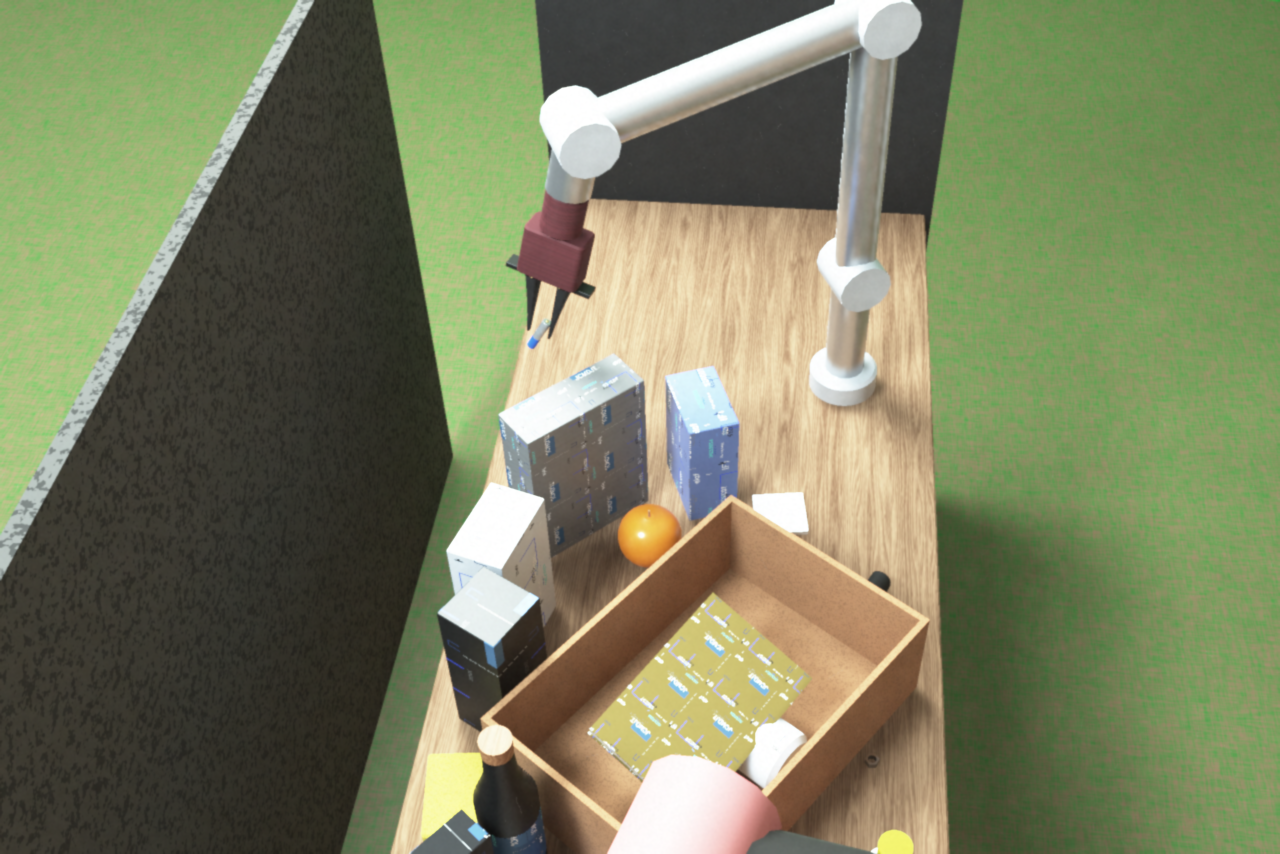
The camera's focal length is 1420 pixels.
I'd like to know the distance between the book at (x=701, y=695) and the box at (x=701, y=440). 0.31 m
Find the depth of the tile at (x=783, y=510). 1.70 m
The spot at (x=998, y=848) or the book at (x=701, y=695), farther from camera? the spot at (x=998, y=848)
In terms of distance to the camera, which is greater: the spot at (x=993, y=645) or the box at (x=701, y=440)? the spot at (x=993, y=645)
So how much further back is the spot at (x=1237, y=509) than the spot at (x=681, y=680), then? 1.07 m
